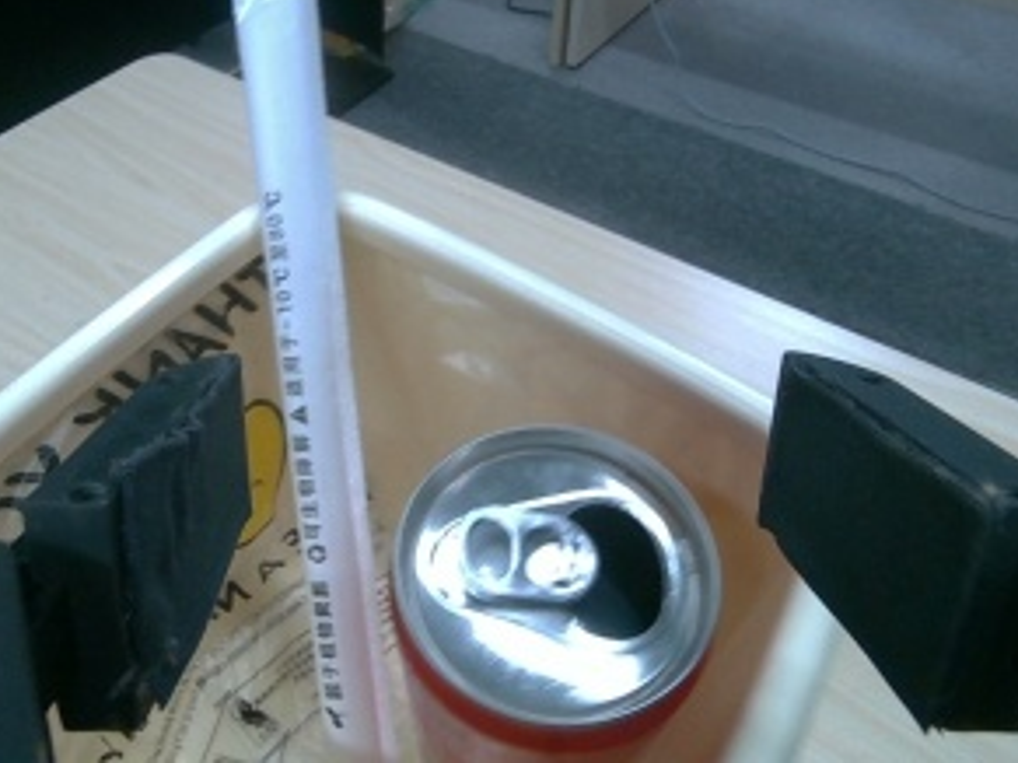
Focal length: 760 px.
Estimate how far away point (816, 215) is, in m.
1.360
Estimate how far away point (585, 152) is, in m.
1.487
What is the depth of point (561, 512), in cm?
13.4
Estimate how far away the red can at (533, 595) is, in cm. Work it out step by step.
Real size ~ 5.3 cm
Edge pixels: (393, 595), (718, 595)
Size in the image = 718 - 393 = 325 px
Distance from the camera = focal length * real size / size in the image = 760 * 5.3 / 325 = 12.4 cm
